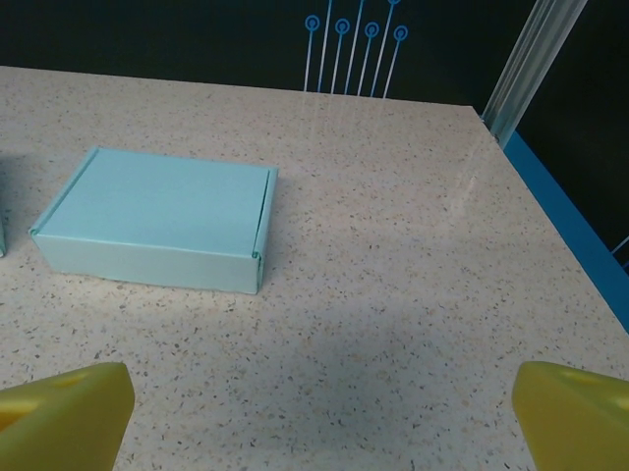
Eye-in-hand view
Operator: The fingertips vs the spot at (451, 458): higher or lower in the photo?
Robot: higher
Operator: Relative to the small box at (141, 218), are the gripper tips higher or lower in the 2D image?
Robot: lower
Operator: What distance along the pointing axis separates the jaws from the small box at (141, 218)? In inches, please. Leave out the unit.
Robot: 7.0
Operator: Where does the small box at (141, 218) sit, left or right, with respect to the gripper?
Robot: left
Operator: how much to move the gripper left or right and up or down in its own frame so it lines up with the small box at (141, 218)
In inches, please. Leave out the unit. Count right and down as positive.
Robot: [-4.9, 1.3]
